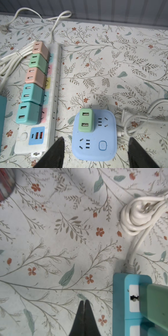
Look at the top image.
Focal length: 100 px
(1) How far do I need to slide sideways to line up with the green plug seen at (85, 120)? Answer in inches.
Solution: Left: 0.7 inches
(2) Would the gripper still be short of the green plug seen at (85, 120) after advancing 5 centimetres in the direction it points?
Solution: Yes
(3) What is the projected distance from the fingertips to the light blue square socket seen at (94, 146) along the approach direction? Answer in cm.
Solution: 7.1 centimetres
